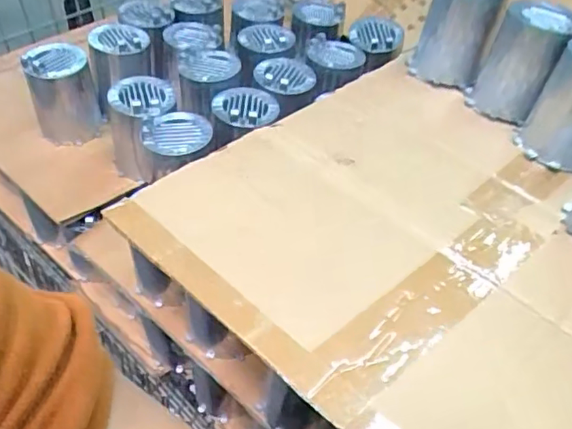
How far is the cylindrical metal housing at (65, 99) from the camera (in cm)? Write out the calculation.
Edges: (49, 42), (77, 144)
Real size ≈ 15.5 cm
Size in the image = √((77 − 49)² + (144 − 42)²) = 106 px
Focal length ≈ 540 px
Distance from the camera = focal length × real size ÷ size in the image = 540 × 15.5 ÷ 106 = 79.0 cm
